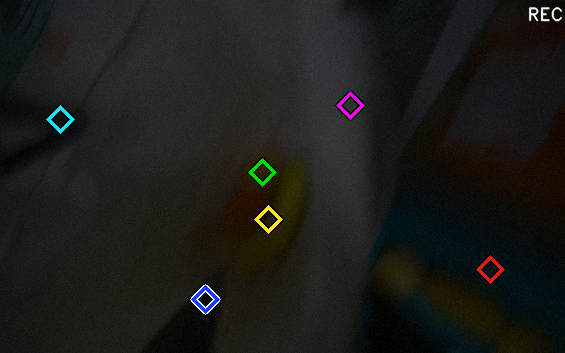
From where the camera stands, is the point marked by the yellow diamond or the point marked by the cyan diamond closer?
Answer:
point marked by the cyan diamond
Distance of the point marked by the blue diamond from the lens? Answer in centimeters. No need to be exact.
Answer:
7
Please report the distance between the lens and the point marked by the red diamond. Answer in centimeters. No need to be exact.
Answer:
21
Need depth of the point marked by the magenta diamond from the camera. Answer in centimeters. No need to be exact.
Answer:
8
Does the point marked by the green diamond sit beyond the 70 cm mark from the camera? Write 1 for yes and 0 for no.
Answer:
0
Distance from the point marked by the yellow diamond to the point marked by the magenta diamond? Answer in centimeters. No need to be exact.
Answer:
22
